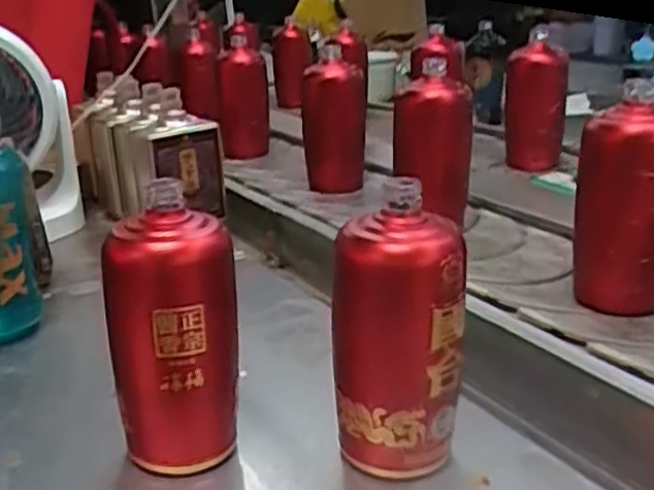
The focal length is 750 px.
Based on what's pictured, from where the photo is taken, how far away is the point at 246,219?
0.980 m

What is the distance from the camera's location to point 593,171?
63.9 cm

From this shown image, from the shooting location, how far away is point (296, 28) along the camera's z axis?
1.624 meters

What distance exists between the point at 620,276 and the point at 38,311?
20.29 inches

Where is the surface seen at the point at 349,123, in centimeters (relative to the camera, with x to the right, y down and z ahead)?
(3.1, -16.9, 104.5)

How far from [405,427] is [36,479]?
24.8 centimetres

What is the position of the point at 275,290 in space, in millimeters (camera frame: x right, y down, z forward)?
(-54, 48, 794)

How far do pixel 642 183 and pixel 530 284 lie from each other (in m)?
0.145

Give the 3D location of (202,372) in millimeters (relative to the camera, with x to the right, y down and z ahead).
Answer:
(-78, 80, 466)

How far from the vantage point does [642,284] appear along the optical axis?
2.084 ft

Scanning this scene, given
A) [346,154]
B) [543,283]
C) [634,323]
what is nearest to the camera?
[634,323]

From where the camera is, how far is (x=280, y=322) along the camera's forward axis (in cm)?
70.1

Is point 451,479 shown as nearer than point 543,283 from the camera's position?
Yes

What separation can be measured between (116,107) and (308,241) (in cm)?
36.0

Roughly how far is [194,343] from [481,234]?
45.8 centimetres

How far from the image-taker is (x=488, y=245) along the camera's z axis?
79.7 centimetres

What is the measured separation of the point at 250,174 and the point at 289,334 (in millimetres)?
458

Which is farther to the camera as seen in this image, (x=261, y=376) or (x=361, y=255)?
(x=261, y=376)

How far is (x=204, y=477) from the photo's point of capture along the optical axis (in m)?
0.493

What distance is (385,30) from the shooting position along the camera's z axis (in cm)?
185.7

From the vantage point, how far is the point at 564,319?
0.638m

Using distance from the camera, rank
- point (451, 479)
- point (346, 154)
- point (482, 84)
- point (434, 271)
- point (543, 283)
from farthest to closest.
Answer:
point (482, 84), point (346, 154), point (543, 283), point (451, 479), point (434, 271)

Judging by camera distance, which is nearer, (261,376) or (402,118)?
(261,376)
